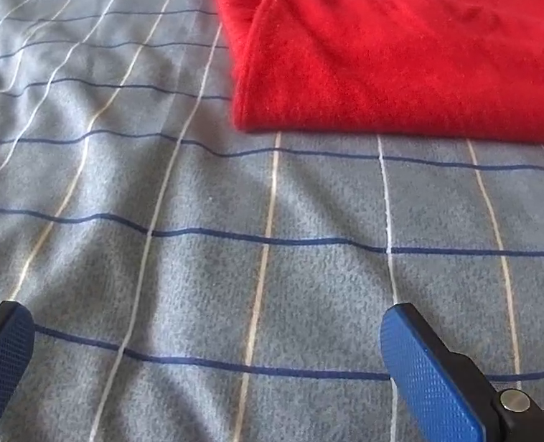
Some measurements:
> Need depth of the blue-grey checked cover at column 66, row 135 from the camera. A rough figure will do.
About 21 cm.
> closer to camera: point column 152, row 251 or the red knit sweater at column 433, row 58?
Looks like point column 152, row 251.
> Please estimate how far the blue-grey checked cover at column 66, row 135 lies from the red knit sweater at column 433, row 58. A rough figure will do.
I'd say 20 cm.
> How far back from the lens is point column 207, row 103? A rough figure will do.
Around 23 cm.
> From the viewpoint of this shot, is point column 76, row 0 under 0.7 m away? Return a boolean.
True
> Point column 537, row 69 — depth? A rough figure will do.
About 22 cm.
